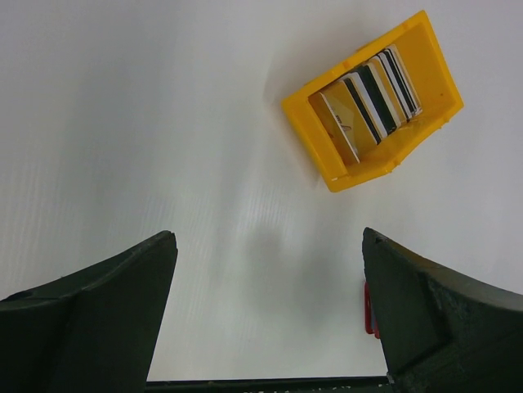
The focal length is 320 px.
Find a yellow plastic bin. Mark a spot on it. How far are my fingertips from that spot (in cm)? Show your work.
Where the fingertips would meet: pixel (267, 238), depth ≈ 14.9 cm
Yellow plastic bin: pixel (414, 40), depth ≈ 35.8 cm
Forward = object depth - fingertip depth = 35.8 - 14.9 = 20.9 cm
Right of the fingertips ≈ 16.8 cm
Down from the fingertips ≈ -19.6 cm
Distance = √(forward² + right² + down²) = √(20.9² + 16.8² + (-19.6)²) = 33.2 cm
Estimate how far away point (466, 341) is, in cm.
6.9
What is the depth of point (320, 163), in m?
0.357
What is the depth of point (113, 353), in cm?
9.1
